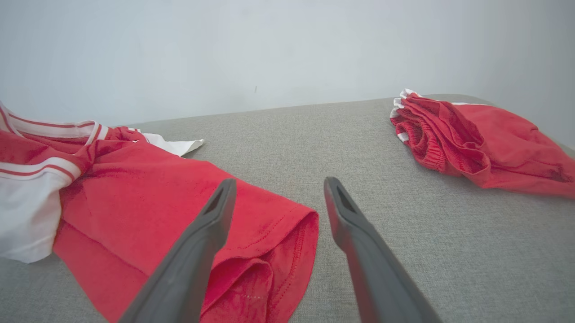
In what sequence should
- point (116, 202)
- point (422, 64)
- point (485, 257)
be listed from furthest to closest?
1. point (422, 64)
2. point (116, 202)
3. point (485, 257)

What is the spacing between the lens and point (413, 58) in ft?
1.681

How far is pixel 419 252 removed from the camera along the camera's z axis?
0.169 m

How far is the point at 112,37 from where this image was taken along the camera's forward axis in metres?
0.512

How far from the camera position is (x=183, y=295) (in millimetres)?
60

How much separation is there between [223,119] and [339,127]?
220 mm

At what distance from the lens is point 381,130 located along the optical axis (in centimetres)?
30.6

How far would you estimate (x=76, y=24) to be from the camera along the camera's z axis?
495mm

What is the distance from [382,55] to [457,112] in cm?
37.7

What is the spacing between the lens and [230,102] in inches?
23.62

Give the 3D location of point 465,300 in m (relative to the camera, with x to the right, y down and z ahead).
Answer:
(0.121, 0.084, 0.142)

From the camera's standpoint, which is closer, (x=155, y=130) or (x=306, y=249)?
(x=306, y=249)

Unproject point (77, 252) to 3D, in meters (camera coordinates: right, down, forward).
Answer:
(-0.203, 0.073, 0.202)

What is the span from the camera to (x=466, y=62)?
1.673ft

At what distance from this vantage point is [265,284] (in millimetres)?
159

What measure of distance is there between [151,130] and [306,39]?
392 millimetres

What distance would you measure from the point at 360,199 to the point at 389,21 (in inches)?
18.76

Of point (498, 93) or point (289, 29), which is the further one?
point (498, 93)

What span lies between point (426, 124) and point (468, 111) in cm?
8.4

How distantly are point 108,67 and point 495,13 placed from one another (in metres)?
0.941

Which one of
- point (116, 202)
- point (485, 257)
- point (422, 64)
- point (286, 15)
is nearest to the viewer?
point (485, 257)

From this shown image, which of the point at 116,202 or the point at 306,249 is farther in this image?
the point at 116,202

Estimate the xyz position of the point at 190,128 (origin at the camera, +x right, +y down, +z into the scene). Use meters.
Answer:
(-0.174, -0.088, 0.387)
